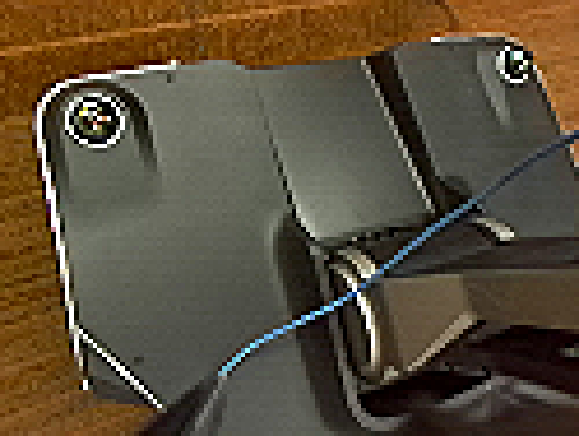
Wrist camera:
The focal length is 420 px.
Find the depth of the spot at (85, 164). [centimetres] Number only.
40.0
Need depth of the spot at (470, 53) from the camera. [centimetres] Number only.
57.3
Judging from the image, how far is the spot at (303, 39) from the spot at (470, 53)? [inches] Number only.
13.8
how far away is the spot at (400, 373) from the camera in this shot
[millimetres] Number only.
341
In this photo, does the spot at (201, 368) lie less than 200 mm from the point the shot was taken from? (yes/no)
no
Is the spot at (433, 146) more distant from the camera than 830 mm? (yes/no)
no
